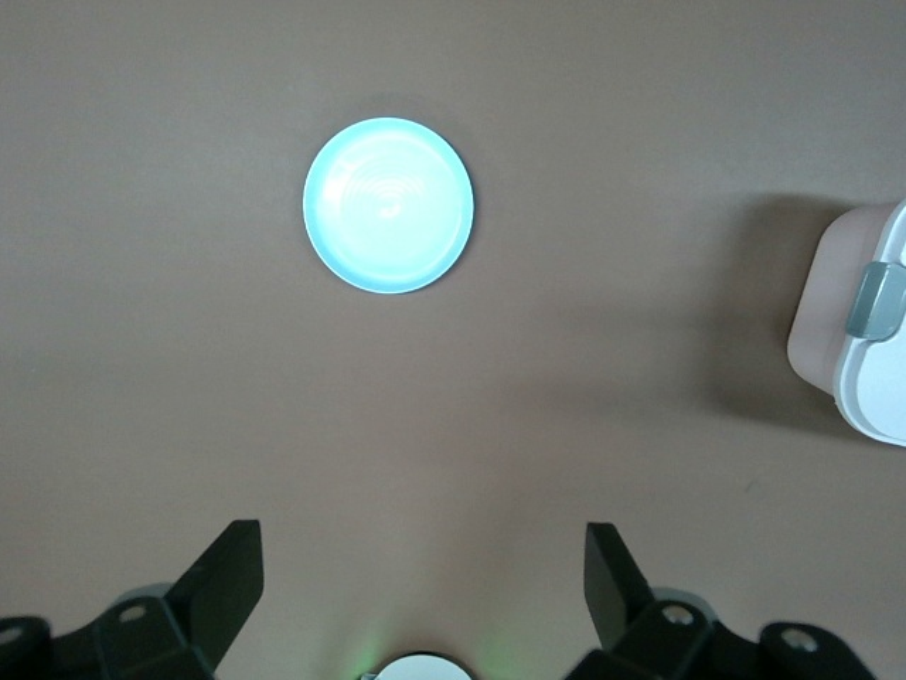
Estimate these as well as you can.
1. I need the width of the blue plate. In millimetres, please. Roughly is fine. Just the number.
183
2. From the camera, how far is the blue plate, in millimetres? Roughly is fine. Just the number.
596
